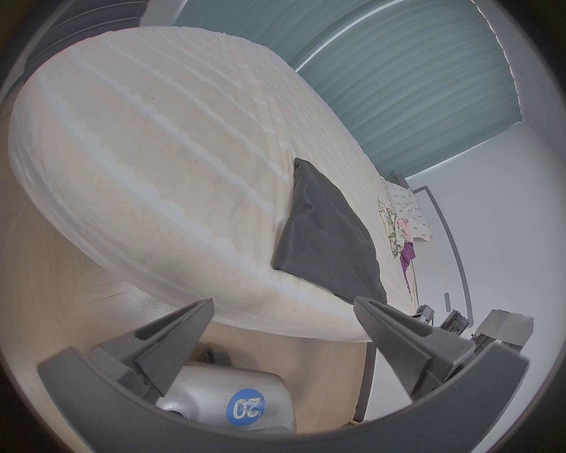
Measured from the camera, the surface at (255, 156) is 20.9 centimeters away.
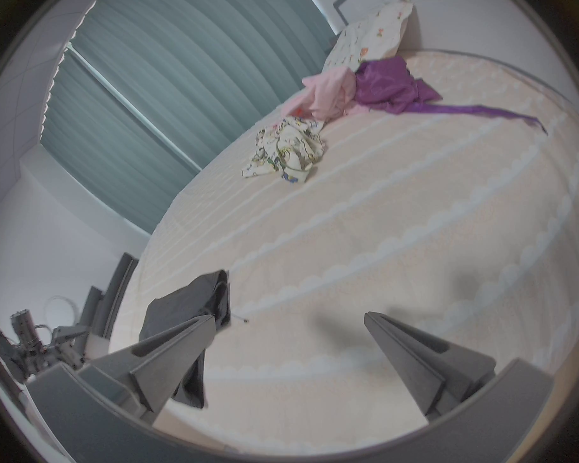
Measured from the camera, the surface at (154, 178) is 154.3 centimeters away.
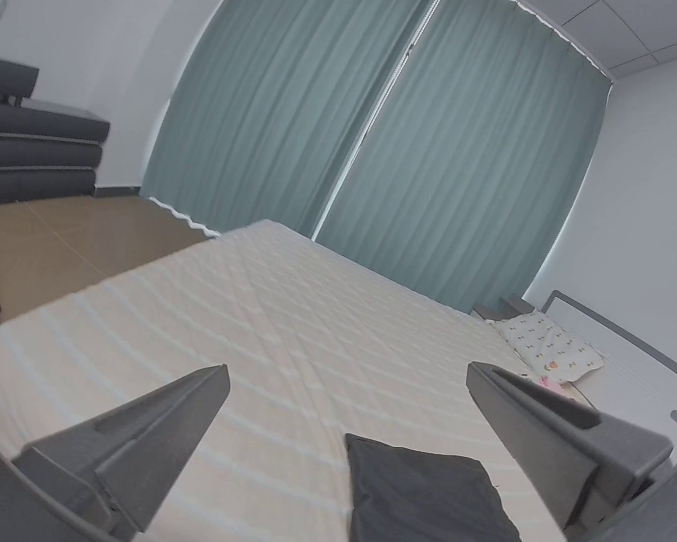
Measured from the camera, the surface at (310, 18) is 136.9 centimeters away.
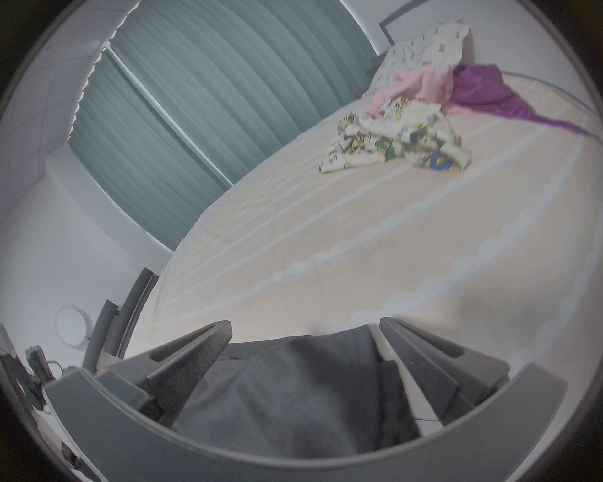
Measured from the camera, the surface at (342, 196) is 23.0 centimeters away.
